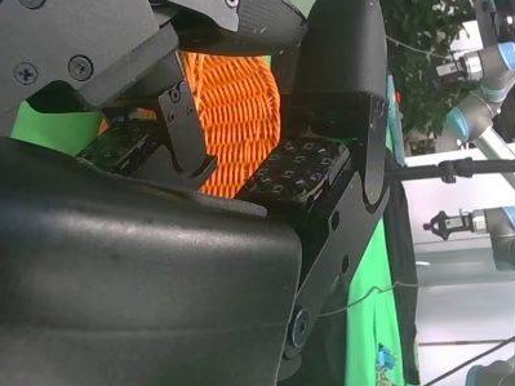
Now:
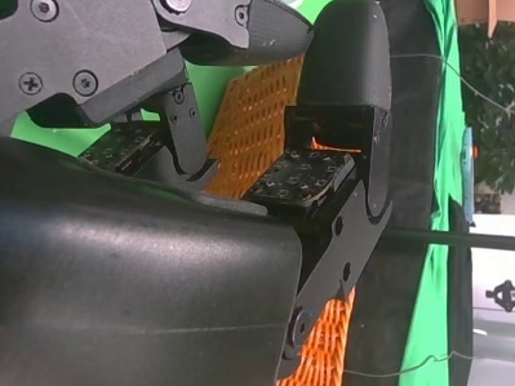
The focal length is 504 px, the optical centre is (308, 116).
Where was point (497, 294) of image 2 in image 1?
[433, 226]
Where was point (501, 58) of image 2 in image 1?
[416, 7]
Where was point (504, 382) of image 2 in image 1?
[450, 305]
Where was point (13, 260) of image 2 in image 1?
on the gripper
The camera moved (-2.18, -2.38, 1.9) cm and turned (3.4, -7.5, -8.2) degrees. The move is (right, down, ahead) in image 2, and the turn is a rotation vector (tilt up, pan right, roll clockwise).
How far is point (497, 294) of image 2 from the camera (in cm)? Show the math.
Same point in image 1: (433, 226)
Lens distortion: small
Without the rotation = (433, 226) rotated by (-3.4, 7.5, 8.2) degrees = (488, 286)
Disparity in x = 488 − 497 = -9 px, too small to triangulate
Depth ≈ 140.4 cm
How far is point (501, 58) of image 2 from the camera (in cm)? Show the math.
Same point in image 1: (416, 7)
Lens distortion: small
Without the rotation = (416, 7) rotated by (-3.4, 7.5, 8.2) degrees = (499, 56)
Disparity in x = 499 − 501 = -2 px, too small to triangulate
Depth ≈ 444.7 cm
